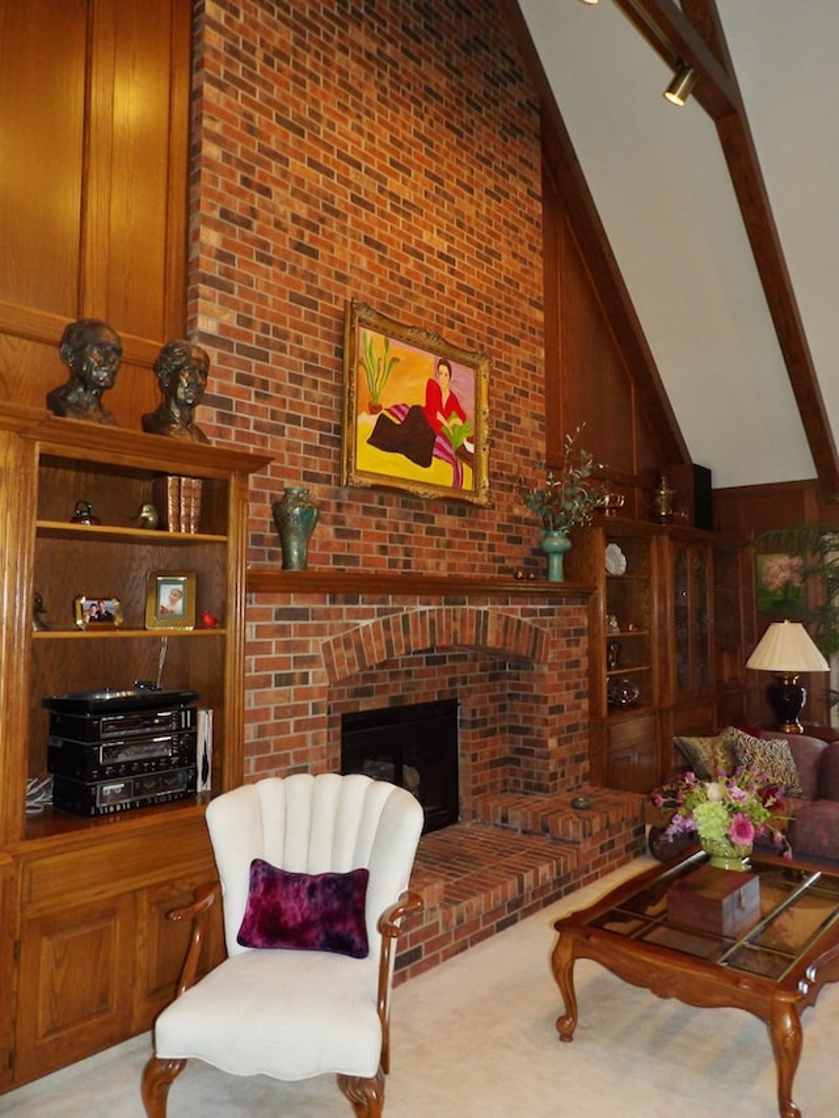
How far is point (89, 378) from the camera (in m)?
2.809
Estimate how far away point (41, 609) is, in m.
2.788
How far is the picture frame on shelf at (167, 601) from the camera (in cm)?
306.1
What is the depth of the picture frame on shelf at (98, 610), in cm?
286.7
